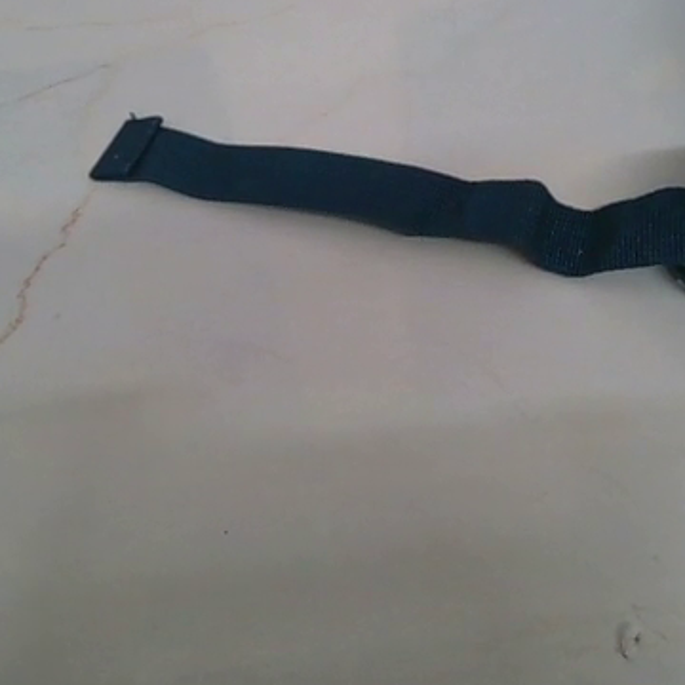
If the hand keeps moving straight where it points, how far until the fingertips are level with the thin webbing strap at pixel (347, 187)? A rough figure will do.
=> It's 13 cm.
